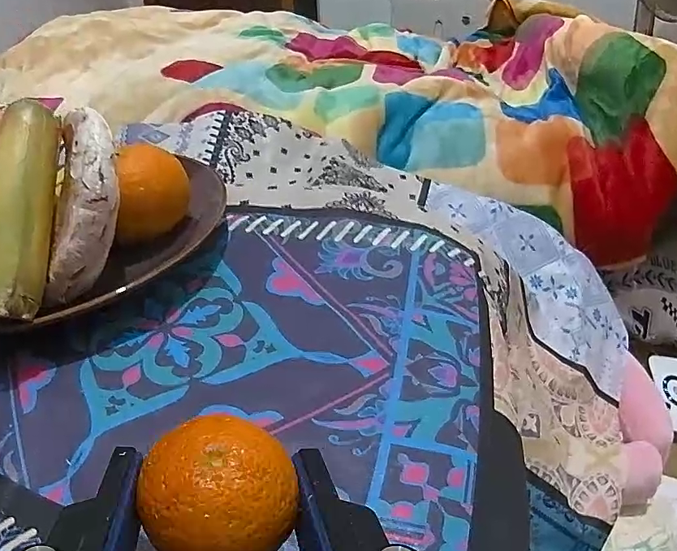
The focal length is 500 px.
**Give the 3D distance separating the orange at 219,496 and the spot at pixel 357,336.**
Around 12 cm, point to point.

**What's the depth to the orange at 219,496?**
9 cm.

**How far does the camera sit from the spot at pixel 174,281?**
The camera is 24 cm from the spot at pixel 174,281.

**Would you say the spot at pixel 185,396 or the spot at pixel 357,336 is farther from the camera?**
I'd go with the spot at pixel 357,336.

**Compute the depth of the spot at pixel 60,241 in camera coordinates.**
It's 19 cm away.

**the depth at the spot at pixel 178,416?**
17 cm.

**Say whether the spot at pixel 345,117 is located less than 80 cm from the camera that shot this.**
Yes.

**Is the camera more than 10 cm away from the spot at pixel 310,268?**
Yes.

